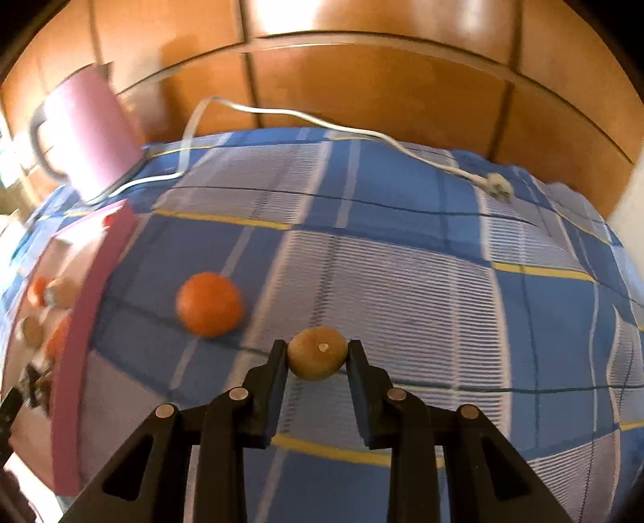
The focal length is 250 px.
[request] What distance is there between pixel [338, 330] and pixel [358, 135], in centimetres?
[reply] About 24.4cm.
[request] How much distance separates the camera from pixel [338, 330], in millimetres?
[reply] About 153mm.
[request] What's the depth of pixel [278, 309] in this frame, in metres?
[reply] About 0.163m.
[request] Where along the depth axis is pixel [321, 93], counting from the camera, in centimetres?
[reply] About 29.0cm.
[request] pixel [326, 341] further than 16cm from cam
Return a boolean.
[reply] False
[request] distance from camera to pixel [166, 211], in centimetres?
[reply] About 22.9cm.
